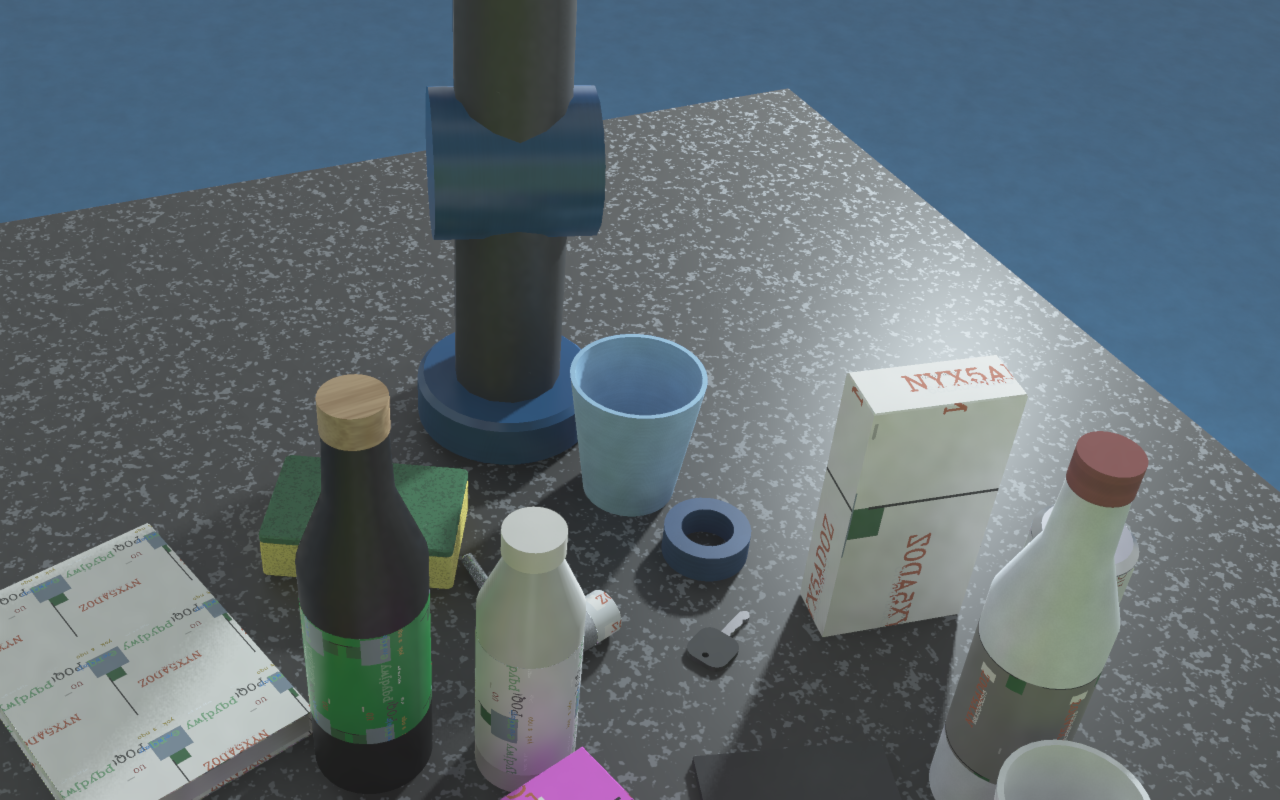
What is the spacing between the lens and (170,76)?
10.106 feet

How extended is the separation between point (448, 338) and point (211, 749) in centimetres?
34.0

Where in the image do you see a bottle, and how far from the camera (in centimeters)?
(364, 601), 62.2 centimeters

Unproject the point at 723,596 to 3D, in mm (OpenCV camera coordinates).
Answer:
(49, 116, 833)

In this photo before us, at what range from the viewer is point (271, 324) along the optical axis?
1.006 m

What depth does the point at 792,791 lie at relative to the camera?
722 mm

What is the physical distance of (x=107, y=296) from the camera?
1.016 meters

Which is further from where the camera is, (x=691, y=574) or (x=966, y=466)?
(x=691, y=574)

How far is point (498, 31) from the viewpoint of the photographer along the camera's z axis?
0.754 m

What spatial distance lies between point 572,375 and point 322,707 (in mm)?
257

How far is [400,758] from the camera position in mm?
698

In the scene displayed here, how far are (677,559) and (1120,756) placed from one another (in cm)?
26.8

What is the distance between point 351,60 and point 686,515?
101.92 inches

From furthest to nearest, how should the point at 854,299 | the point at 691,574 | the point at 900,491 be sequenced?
1. the point at 854,299
2. the point at 691,574
3. the point at 900,491

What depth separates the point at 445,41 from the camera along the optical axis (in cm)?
332.4

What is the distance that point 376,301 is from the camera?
40.85 inches

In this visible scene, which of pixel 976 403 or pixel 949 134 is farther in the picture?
pixel 949 134

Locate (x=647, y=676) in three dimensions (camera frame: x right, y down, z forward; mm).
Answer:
(4, 153, 781)
